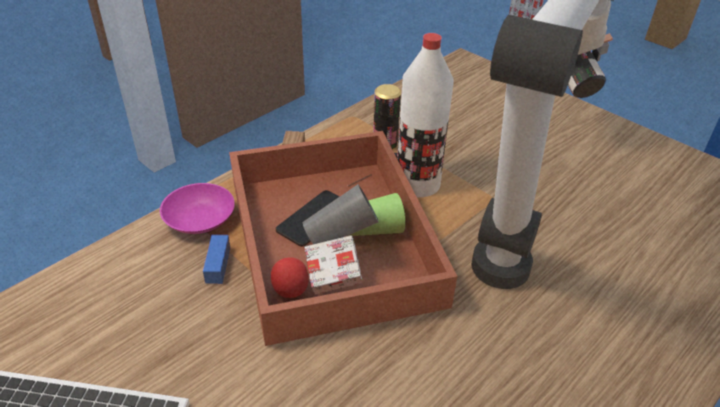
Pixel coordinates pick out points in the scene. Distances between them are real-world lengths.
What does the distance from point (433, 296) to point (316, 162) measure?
0.401 meters

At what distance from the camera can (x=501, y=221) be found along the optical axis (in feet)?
3.232

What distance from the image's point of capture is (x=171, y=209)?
3.872 feet

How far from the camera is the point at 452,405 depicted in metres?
0.902

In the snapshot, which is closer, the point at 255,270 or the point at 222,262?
the point at 255,270

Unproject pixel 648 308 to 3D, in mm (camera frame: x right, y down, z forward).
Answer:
(465, 169, 1043)

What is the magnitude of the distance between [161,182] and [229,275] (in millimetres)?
1794

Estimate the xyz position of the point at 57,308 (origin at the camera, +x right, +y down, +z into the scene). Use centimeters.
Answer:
(-47.7, 16.5, 102.0)

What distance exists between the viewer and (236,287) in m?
1.061

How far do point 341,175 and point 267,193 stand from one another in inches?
5.96

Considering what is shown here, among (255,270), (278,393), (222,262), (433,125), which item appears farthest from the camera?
(433,125)

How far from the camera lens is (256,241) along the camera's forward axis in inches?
44.81

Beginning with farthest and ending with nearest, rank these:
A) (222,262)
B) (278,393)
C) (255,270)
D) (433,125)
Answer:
(433,125) → (222,262) → (255,270) → (278,393)

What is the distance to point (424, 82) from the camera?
108.7 cm

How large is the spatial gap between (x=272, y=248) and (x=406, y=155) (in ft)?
0.979

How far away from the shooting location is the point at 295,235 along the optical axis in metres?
1.140

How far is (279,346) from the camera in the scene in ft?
3.192

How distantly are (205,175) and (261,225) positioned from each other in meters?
1.702

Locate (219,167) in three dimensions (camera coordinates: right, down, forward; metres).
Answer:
(-0.616, -0.158, 2.834)

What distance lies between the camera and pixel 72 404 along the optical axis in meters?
0.874

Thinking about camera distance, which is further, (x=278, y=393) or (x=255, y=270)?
(x=255, y=270)

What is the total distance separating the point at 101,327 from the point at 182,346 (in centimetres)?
13.6

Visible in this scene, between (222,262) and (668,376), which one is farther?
(222,262)
